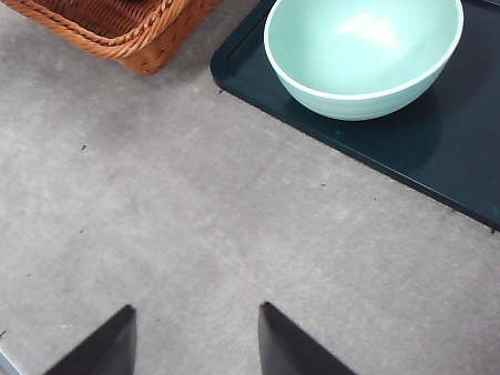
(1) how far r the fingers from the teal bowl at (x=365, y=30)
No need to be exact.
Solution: The straight-line distance between the gripper tips and the teal bowl is 32 cm.
